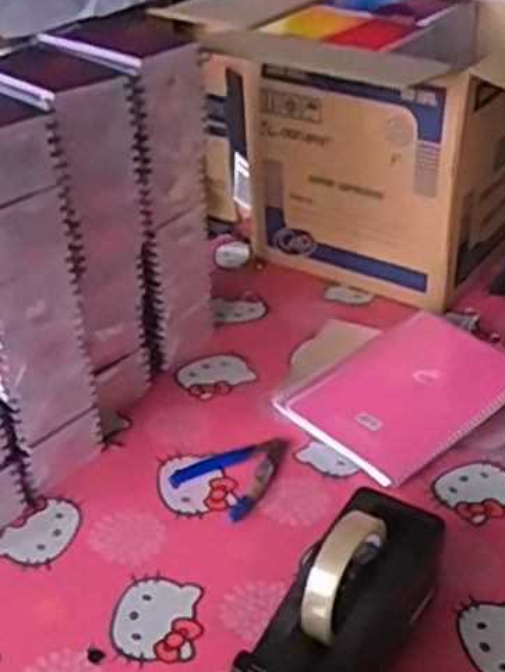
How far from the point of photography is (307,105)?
108.7cm

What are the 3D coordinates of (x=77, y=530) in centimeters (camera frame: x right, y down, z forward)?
(-15.9, 17.8, 81.1)

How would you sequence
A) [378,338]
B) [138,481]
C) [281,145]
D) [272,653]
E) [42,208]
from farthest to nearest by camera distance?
[281,145] > [378,338] > [138,481] > [42,208] > [272,653]

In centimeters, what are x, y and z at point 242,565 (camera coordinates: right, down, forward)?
(-0.9, 19.8, 75.8)

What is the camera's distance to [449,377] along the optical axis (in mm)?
937

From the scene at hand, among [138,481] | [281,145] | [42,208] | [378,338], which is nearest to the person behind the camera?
[42,208]

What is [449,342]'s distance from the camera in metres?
0.98

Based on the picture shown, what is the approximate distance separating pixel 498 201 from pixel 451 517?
50.4cm

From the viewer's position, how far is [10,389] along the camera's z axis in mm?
789

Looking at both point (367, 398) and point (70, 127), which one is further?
point (367, 398)

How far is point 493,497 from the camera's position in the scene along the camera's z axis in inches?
32.68

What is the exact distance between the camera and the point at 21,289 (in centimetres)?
75.5

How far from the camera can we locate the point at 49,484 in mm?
854

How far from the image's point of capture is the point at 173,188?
94.0 cm

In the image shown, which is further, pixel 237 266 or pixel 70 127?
pixel 237 266

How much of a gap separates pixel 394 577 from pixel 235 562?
17.1 centimetres

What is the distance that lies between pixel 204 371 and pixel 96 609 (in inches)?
13.60

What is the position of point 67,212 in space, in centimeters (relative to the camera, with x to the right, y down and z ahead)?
(-15.6, -10.4, 77.5)

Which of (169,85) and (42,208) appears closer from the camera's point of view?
(42,208)

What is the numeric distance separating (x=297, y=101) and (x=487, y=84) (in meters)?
0.23

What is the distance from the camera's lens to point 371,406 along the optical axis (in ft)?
2.98

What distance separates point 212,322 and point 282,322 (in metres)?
0.09

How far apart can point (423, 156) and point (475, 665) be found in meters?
0.58
